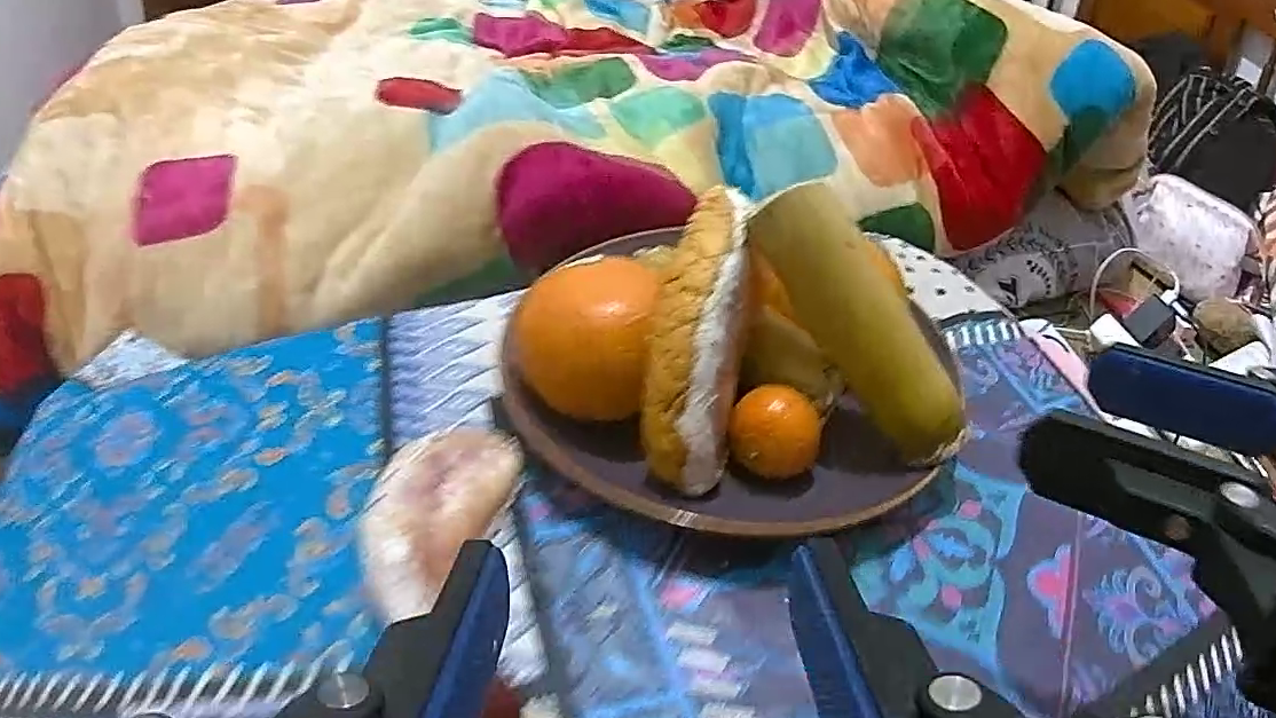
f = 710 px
After a horizontal flip of this frame, like a selfie preview, where would the long yellow-green fruit near [863, 323] appear: left or right?
left
Suppose the left side of the image were blacked out. Would the pale wedge near [439, 512] be hidden?
yes
If the long yellow-green fruit near [863, 323] stays put and the pale wedge near [439, 512] is nudged so they touch, which way is the pale wedge near [439, 512] nudged, right or left, as the camera sees it?
right
